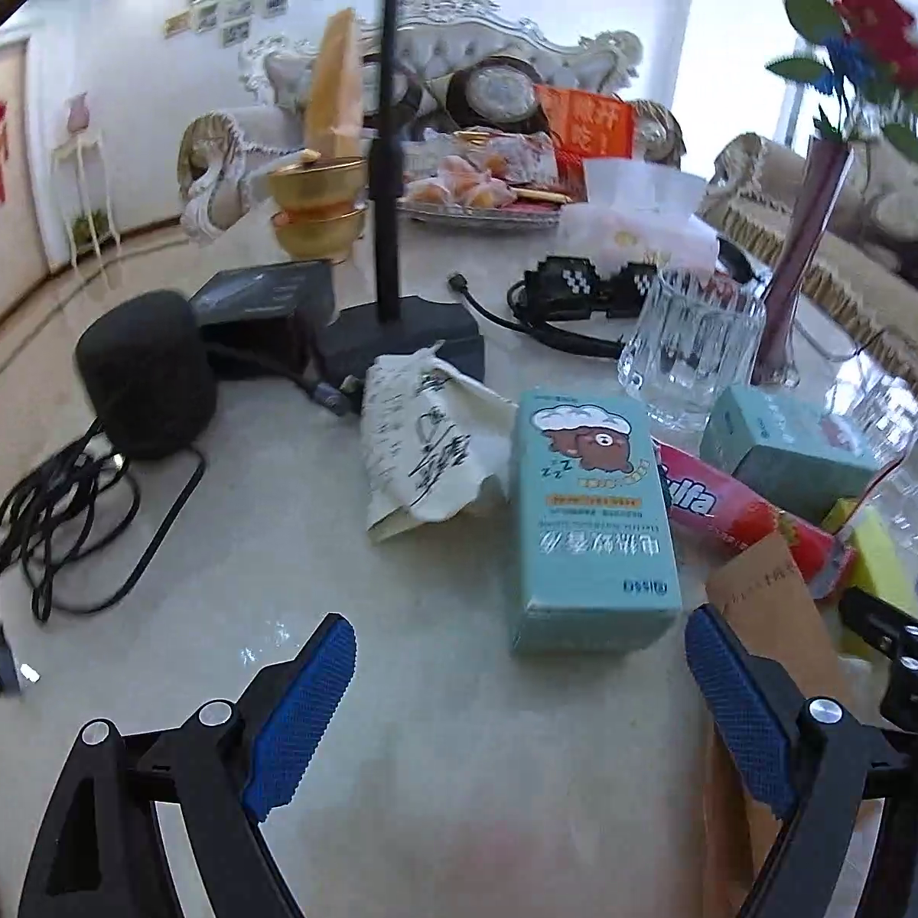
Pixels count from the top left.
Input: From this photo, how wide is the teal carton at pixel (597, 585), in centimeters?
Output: approx. 4.9 cm
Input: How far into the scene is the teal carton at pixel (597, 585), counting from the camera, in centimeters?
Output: approx. 12.9 cm
